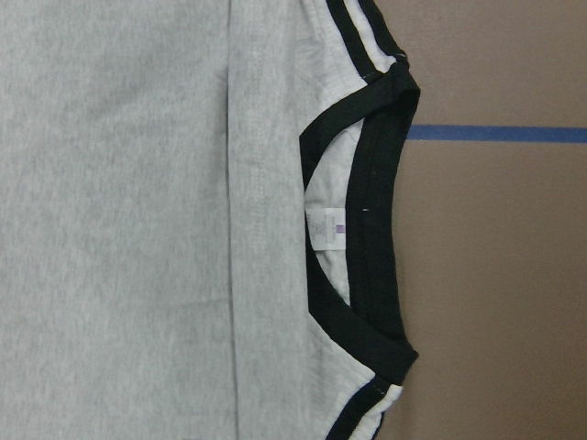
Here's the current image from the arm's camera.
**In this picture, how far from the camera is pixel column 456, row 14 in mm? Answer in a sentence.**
The distance between the lens and pixel column 456, row 14 is 277 mm.

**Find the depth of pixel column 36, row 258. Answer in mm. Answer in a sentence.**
Judging by eye, pixel column 36, row 258 is 259 mm from the camera.

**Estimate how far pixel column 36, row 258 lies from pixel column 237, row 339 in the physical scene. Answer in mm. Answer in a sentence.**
The distance from pixel column 237, row 339 to pixel column 36, row 258 is 134 mm.

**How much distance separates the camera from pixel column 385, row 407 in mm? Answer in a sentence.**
In camera coordinates, pixel column 385, row 407 has a depth of 233 mm.

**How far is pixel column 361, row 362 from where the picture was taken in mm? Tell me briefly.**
The scene depth at pixel column 361, row 362 is 240 mm.

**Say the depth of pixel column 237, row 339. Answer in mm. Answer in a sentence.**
The z-distance from the camera to pixel column 237, row 339 is 241 mm.

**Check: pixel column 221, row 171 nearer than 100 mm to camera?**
no

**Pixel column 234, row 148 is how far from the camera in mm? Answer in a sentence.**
Judging by eye, pixel column 234, row 148 is 258 mm from the camera.

